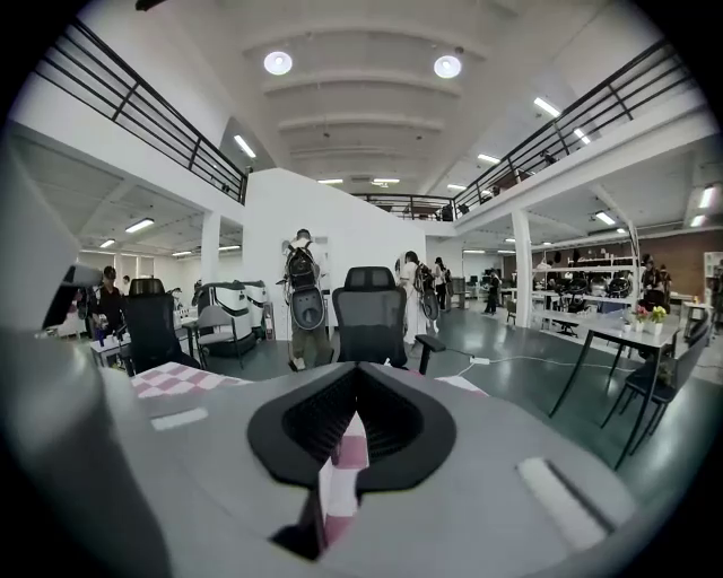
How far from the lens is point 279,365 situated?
203.3 cm

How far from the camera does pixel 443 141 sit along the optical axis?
4816 millimetres

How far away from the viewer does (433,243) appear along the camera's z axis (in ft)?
19.117

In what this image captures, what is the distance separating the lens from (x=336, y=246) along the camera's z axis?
3401 mm

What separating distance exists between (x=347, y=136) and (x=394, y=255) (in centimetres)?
520.8

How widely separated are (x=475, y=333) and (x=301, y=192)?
15.230 feet

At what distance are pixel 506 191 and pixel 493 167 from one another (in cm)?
128.0

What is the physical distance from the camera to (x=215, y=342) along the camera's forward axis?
5.557ft

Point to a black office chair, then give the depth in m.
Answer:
(373, 308), 1.179 m

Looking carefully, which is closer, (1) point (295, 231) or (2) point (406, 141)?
(1) point (295, 231)

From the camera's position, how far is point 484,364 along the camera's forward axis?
1.765 meters

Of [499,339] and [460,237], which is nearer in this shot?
[499,339]

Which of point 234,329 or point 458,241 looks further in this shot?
point 458,241

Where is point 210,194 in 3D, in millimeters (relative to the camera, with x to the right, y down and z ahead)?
(-2766, -1662, 2378)

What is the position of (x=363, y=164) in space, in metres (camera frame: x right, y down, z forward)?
(0.184, -5.213, 6.581)

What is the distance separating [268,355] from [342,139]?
712.6 centimetres

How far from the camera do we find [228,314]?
212.0 centimetres

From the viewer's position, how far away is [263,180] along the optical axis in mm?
3433
